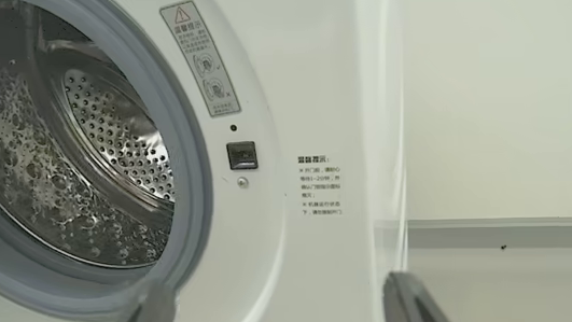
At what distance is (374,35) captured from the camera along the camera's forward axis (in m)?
0.367

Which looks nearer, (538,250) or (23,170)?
(23,170)

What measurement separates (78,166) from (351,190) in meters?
0.537

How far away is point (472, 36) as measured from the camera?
2.964ft

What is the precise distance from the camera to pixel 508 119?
0.944 meters

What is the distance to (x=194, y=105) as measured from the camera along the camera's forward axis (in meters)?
0.397

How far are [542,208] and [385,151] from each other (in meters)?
0.689

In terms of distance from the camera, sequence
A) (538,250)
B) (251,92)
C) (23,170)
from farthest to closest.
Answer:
(538,250), (23,170), (251,92)

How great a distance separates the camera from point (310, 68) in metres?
0.348

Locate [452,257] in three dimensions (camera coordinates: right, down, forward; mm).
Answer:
(337, 198, 1068)

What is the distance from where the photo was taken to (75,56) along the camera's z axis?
2.457 ft

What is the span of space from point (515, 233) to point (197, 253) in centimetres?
87.5

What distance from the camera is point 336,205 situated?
381 mm

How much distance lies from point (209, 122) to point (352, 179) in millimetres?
114

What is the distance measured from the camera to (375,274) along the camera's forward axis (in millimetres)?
399

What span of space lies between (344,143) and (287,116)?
1.67 inches

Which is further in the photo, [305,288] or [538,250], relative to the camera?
[538,250]

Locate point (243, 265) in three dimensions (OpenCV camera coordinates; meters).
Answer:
(-0.036, 0.089, 0.443)

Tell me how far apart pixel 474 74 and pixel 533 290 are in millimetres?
396

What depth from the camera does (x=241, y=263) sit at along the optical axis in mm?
443

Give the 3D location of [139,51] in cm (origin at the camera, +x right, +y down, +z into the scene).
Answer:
(-10.4, -7.7, 38.8)

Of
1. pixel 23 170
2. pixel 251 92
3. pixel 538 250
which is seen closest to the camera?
pixel 251 92

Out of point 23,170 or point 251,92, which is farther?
point 23,170
